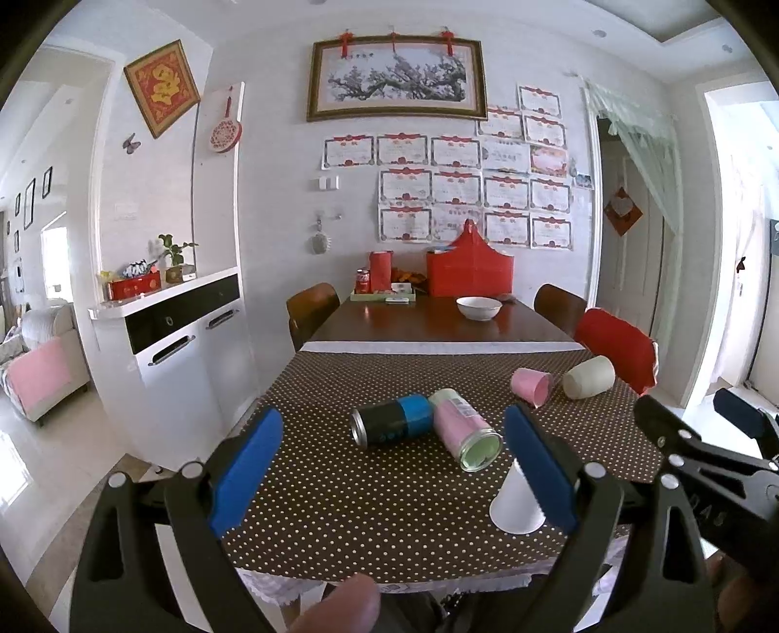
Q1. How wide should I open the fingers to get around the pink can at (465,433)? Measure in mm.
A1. 66 mm.

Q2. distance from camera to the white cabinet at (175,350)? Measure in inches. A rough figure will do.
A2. 41 in.

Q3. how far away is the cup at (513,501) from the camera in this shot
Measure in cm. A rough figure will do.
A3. 27 cm.

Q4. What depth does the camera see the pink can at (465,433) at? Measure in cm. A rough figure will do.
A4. 37 cm.

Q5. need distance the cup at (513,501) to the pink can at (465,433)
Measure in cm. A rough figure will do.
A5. 12 cm.

